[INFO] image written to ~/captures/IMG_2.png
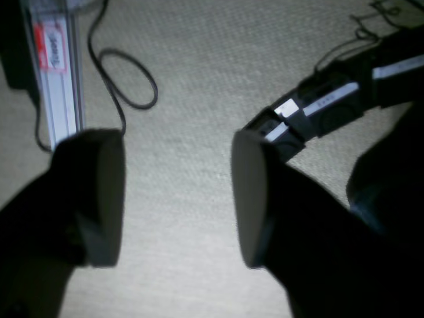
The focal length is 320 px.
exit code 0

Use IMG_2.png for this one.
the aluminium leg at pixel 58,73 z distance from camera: 51.7 cm
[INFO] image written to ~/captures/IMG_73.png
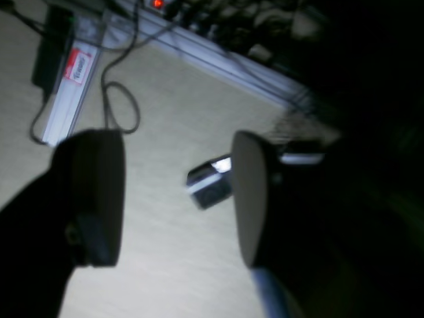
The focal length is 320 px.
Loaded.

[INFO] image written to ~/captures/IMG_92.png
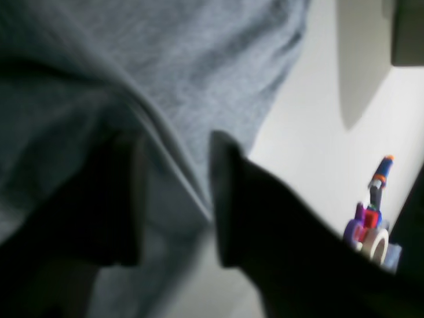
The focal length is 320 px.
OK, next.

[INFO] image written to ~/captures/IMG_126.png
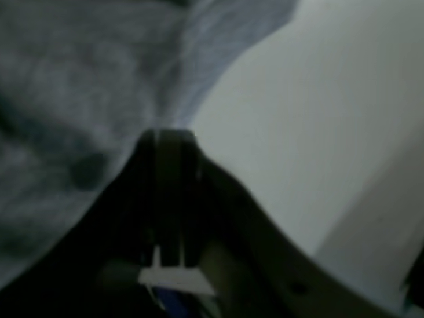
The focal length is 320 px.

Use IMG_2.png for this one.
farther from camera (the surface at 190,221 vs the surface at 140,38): the surface at 190,221
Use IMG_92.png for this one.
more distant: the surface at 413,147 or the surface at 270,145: the surface at 413,147
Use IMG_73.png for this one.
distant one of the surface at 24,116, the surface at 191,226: the surface at 191,226
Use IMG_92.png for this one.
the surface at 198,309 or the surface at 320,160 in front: the surface at 198,309
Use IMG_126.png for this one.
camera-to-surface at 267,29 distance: 17.2 cm
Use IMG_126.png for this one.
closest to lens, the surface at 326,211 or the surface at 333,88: the surface at 333,88
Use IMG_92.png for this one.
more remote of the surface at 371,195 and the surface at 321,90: the surface at 371,195
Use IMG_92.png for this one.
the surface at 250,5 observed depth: 23.0 cm
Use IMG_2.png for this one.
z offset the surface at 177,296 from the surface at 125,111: 31.7 cm
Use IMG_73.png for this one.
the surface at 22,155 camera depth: 86.6 cm
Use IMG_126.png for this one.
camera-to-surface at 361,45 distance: 22.8 cm
